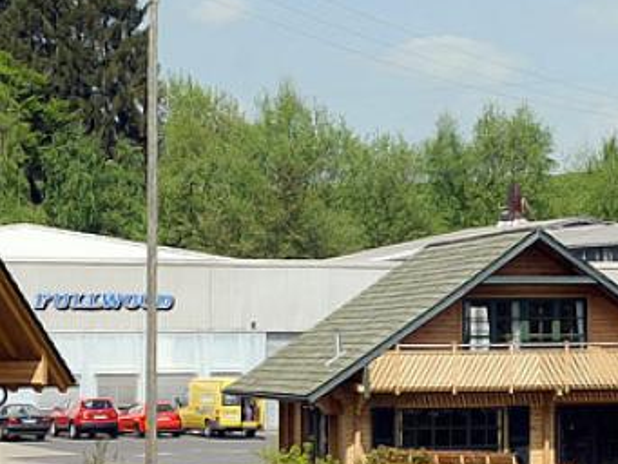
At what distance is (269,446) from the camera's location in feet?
202

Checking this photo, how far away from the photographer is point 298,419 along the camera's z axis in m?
55.5

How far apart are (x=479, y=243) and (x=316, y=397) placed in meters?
6.75

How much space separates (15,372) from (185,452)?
22.6 m

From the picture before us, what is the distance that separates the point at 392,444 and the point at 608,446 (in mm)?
5225

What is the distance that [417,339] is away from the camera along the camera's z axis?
50818 mm

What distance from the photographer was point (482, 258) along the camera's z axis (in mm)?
51824

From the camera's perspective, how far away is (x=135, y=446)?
72.4 m

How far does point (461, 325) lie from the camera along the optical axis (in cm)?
5170

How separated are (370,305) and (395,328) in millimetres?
4602

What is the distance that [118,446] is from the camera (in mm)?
72038

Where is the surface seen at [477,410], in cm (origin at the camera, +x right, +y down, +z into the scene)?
(380, 403, 5117)

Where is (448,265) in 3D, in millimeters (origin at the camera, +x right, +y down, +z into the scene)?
(3284, 790, 53430)

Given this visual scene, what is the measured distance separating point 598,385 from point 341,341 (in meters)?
5.99

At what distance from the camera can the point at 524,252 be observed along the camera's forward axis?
51.5m

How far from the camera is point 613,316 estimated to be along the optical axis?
5227 centimetres

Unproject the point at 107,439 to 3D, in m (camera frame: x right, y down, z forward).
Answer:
(-6.59, 6.82, 75.27)
